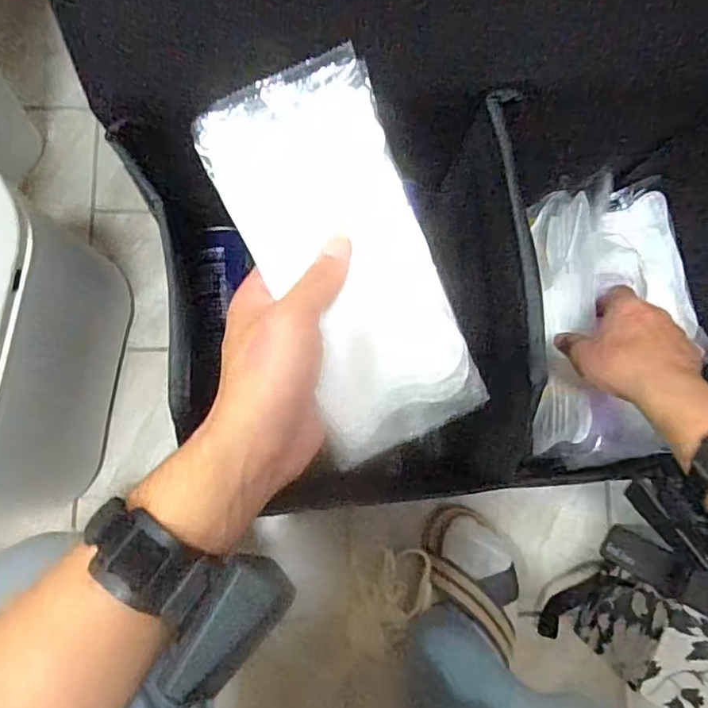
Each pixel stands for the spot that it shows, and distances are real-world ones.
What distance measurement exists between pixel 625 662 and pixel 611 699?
0.377 feet

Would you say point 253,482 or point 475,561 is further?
point 475,561

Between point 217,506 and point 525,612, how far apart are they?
46.7cm

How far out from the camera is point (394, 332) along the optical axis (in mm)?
325

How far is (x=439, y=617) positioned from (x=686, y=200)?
477mm

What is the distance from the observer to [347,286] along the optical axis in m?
0.323

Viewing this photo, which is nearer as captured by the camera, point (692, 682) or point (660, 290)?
point (692, 682)

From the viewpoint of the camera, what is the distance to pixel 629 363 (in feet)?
1.403

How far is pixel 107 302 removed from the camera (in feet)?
1.893

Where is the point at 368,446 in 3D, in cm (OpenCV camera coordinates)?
(0.8, 5.3, 32.4)

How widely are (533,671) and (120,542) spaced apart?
548mm

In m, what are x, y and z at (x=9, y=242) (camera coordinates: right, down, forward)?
(-0.246, -0.079, 0.399)

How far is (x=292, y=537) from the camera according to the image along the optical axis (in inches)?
25.21

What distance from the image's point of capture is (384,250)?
326 millimetres

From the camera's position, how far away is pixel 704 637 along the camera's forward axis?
501 millimetres

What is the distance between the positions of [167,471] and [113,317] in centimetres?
36.6

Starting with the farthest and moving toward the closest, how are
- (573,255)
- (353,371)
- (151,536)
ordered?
(573,255)
(353,371)
(151,536)

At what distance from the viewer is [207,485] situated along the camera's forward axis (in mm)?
268

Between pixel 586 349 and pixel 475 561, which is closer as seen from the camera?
pixel 586 349

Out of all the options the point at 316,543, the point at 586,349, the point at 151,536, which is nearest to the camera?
the point at 151,536

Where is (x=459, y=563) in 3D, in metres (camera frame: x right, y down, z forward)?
(0.113, 0.225, 0.605)

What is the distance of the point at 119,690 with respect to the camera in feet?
0.865

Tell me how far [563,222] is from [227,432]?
450mm
